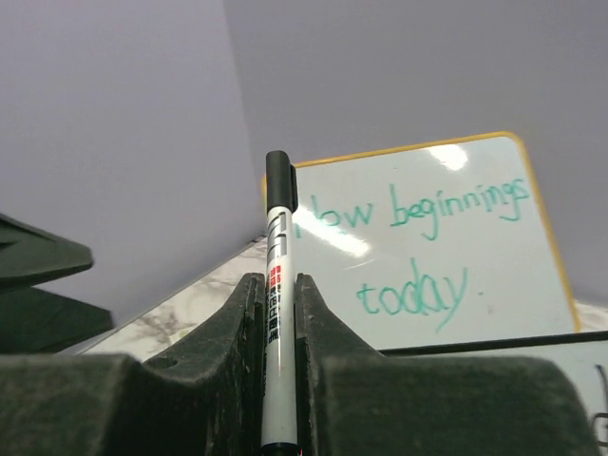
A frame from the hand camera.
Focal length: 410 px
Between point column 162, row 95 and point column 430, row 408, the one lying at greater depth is point column 162, row 95.
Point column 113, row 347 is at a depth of 0.605 metres.
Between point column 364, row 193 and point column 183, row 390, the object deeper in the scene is point column 364, row 193.
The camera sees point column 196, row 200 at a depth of 0.795 metres.
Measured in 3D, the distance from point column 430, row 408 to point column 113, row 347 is 0.665 metres.
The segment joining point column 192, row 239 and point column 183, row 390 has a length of 0.786 metres.
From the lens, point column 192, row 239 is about 0.802 metres away.
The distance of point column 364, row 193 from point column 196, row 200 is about 0.395 metres.
